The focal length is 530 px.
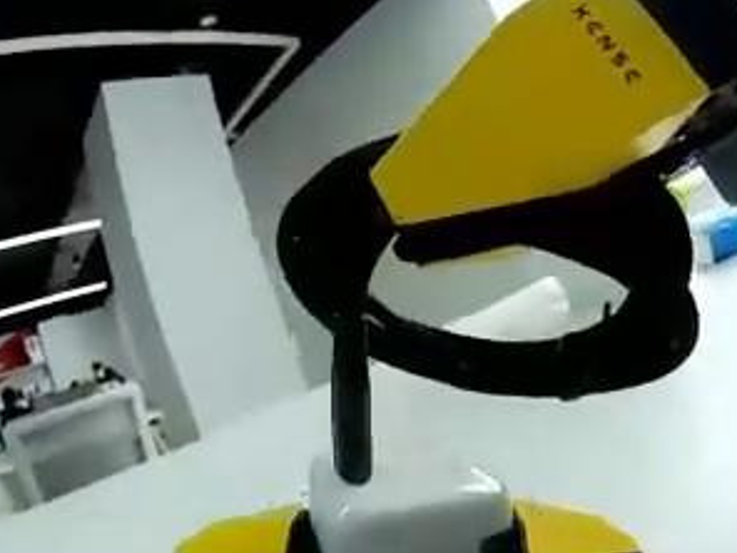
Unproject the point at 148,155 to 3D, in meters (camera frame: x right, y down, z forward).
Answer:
(-1.282, -0.691, 2.820)

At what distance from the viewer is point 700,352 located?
40.7 cm

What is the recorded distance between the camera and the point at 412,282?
9.730 feet

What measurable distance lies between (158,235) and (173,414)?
98.7 cm

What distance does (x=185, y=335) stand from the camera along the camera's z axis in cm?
266.5

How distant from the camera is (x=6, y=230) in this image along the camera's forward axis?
13.659 ft

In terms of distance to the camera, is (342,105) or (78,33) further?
(342,105)

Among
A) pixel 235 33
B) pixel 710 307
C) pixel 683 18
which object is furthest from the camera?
pixel 235 33

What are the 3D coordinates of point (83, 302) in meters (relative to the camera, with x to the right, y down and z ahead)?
(-3.022, 0.283, 5.013)

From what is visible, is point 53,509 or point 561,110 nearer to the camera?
point 561,110

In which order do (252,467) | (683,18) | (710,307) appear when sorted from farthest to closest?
(252,467) → (710,307) → (683,18)

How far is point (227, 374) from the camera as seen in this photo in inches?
107.78

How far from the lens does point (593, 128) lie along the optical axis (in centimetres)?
6.3

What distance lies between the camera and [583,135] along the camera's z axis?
64 mm

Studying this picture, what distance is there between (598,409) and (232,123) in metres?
3.647

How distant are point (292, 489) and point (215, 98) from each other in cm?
349.4

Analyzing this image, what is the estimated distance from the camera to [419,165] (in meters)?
0.074

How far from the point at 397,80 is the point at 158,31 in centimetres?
137.2

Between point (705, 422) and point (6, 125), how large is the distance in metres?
3.857

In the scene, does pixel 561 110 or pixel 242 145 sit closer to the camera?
pixel 561 110

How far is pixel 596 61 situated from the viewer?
6.1cm

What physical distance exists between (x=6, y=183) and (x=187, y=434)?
2.644 meters

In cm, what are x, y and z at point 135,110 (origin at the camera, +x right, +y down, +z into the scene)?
(-139.8, -97.6, 282.6)
